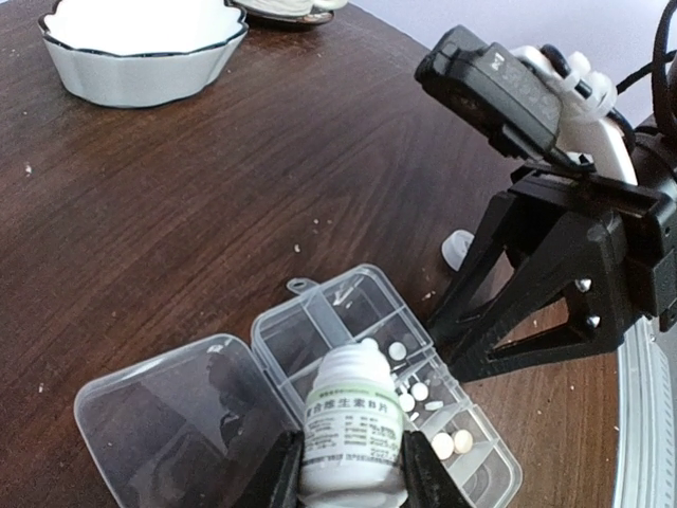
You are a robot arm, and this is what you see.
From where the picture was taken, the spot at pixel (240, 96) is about 21.9 cm away.
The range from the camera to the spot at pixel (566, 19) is 38.1 cm.
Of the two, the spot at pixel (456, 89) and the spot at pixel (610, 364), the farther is the spot at pixel (610, 364).
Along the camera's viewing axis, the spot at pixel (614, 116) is 9.8 cm out.
